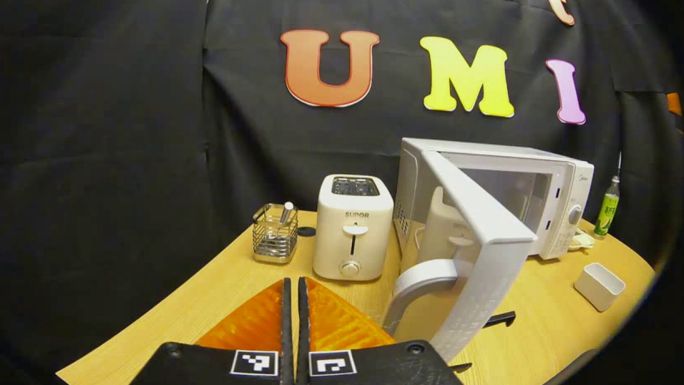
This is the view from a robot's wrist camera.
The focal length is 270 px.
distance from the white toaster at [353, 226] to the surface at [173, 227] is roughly 60.4 cm
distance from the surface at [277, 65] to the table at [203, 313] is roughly 75.6 cm
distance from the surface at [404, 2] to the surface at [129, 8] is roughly 83.7 cm
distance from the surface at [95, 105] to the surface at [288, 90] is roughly 55.3 cm
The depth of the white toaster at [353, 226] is 38.3 cm.
